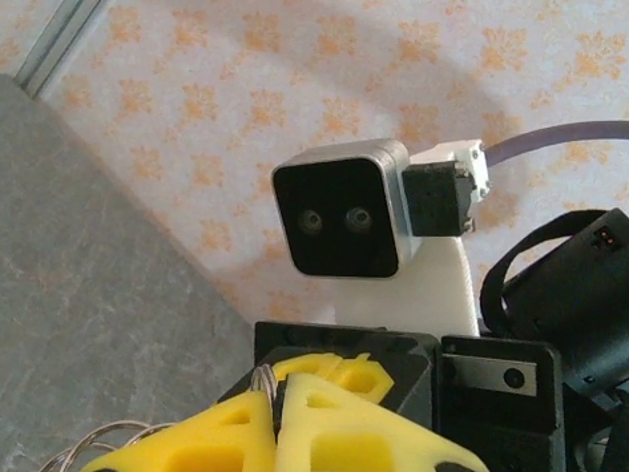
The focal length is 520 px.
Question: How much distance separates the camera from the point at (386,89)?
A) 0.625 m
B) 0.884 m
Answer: A

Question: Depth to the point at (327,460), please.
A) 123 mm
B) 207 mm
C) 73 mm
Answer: C

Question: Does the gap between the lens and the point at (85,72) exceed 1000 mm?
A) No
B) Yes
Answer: A

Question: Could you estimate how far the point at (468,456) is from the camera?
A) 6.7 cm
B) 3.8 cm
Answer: A

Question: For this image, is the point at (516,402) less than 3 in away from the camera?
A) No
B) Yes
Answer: A

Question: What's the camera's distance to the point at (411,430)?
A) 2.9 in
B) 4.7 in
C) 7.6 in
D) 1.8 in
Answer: A

